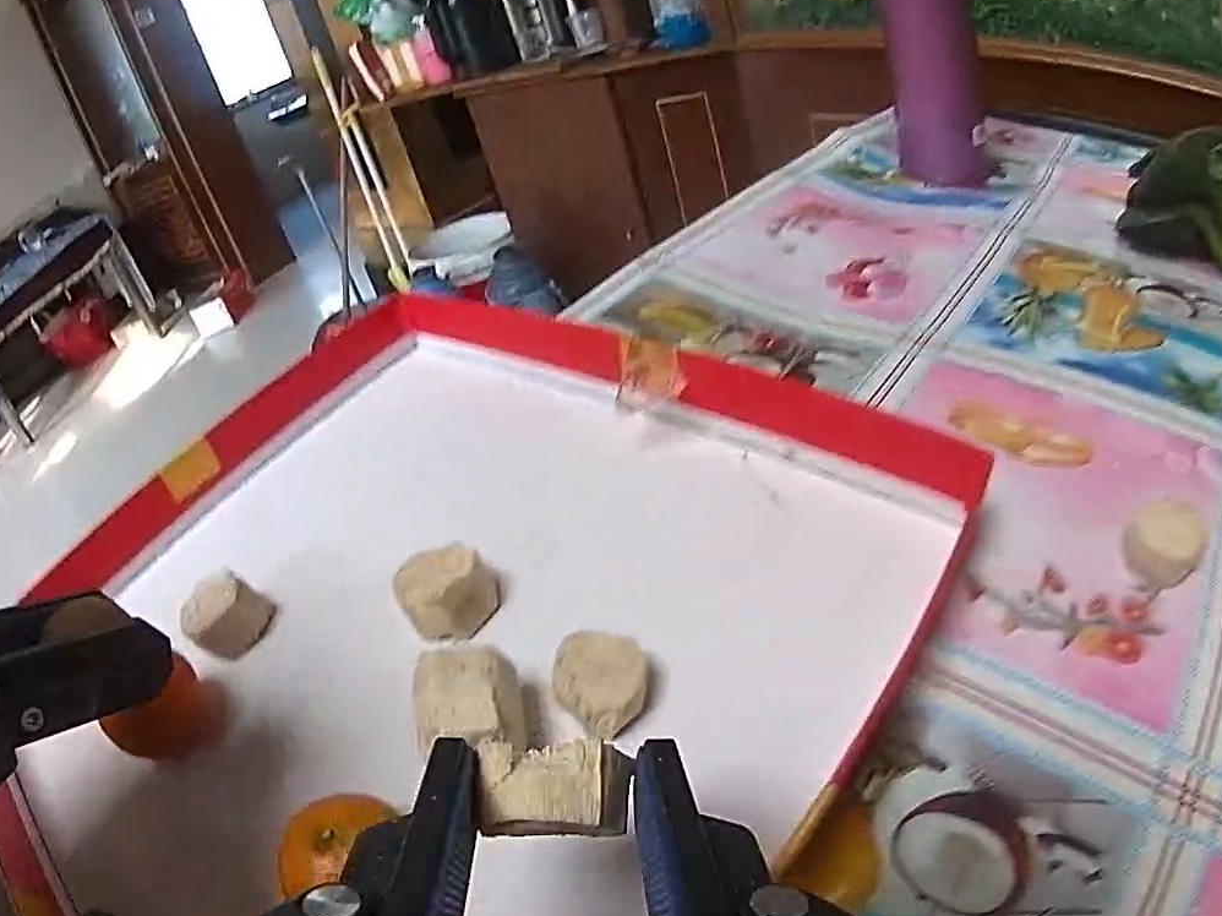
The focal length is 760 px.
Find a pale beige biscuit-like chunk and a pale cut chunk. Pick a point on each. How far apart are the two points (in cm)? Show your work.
Pale beige biscuit-like chunk: at (443, 590), depth: about 20.0 cm
Pale cut chunk: at (227, 612), depth: about 21.5 cm
Offset across the image: about 7.1 cm
Depth offset = 21.5 - 20.0 = 1.5 cm
Total distance = sqrt(offset across the image^2 + depth offset^2) = sqrt(7.1^2 + 1.5^2) = 7.3 cm
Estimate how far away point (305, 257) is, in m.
3.384
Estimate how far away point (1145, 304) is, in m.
0.254
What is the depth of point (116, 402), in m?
2.785
